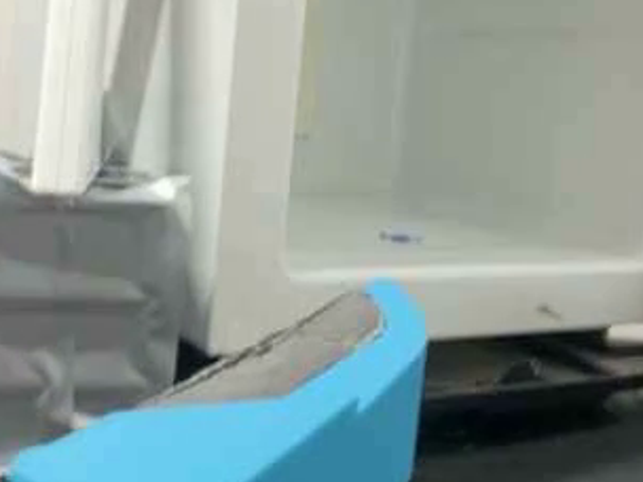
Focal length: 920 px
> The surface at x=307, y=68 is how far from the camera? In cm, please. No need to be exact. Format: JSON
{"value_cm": 71}
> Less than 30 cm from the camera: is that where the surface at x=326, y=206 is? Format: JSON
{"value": false}
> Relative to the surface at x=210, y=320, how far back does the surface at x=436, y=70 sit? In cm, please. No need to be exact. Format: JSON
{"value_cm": 33}
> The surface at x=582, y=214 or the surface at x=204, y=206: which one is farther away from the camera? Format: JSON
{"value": "surface at x=582, y=214"}
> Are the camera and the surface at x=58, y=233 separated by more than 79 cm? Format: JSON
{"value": false}
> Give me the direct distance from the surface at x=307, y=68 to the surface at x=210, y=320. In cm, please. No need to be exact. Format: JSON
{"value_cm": 36}
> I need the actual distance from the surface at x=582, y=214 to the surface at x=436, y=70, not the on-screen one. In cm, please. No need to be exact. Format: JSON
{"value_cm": 18}
